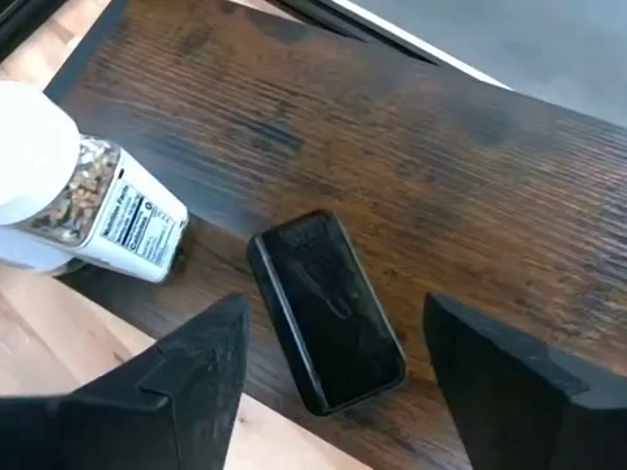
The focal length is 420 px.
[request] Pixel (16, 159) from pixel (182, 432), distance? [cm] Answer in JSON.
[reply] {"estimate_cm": 10.8}
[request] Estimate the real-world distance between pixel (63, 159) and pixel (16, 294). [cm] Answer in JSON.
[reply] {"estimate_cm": 29.5}
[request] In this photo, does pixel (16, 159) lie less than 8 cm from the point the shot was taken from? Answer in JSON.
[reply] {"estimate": false}
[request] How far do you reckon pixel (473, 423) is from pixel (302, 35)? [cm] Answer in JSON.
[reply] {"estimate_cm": 23.7}
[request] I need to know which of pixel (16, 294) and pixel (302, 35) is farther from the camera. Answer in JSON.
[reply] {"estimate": "pixel (16, 294)"}
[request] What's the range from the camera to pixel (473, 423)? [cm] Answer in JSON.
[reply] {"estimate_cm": 8.3}
